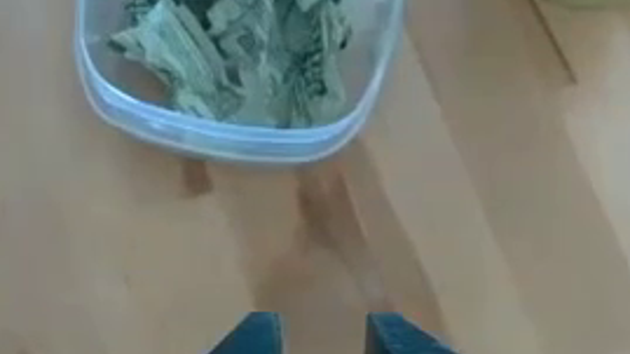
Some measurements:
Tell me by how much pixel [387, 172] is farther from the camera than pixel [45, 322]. 3.8 cm
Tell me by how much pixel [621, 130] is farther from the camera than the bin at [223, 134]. 7.9 cm
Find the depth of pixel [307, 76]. 25.4 cm
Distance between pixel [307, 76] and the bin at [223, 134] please 5.0 cm
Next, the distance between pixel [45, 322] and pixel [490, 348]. 14.5 cm
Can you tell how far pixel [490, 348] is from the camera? 25.5 cm
